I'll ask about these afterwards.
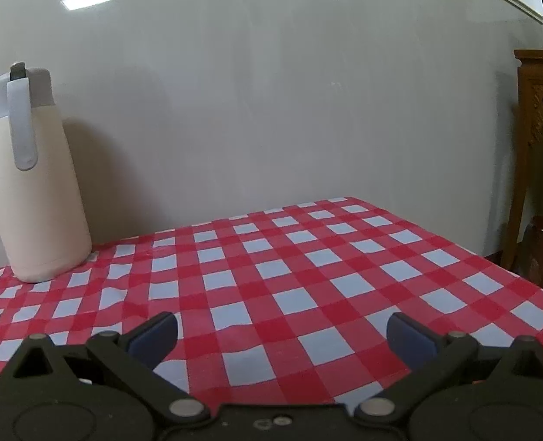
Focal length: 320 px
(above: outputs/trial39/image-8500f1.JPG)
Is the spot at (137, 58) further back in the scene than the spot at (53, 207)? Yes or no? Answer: yes
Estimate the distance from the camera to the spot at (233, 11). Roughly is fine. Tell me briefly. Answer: Looks like 437mm.
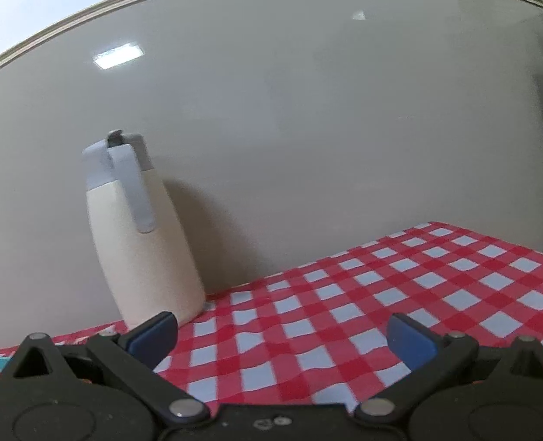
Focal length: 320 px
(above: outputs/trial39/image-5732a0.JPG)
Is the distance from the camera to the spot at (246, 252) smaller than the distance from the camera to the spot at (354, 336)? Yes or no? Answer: no
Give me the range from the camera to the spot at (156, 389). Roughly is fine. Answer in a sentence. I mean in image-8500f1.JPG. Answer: It's roughly 60mm from the lens.
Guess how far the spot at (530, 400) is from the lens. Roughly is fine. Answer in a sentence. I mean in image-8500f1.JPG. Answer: It's about 44mm away.
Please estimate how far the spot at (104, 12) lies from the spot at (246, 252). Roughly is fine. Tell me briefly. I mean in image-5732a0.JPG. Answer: Roughly 514mm in a straight line.
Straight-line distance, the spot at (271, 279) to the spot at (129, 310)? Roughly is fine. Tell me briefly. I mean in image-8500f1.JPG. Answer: Around 138mm, point to point.
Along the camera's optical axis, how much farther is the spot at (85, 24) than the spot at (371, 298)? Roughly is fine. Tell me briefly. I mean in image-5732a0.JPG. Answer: Roughly 80mm farther from the camera.
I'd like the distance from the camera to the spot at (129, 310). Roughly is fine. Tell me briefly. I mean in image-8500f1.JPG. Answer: Roughly 269mm.
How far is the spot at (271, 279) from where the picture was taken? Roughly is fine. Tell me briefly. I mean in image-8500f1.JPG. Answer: Around 305mm.
